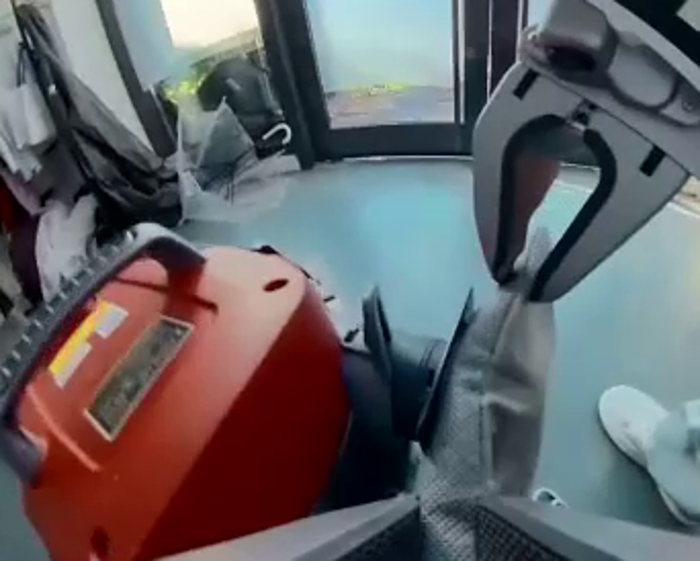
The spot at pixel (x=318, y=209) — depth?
1.26 m, roughly.
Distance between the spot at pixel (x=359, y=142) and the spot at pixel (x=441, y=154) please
My estimate is 0.39 m.
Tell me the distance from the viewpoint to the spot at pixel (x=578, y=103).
Depth: 0.10 m.
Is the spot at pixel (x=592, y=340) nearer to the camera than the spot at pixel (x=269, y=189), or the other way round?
The spot at pixel (x=592, y=340), by the look of it.
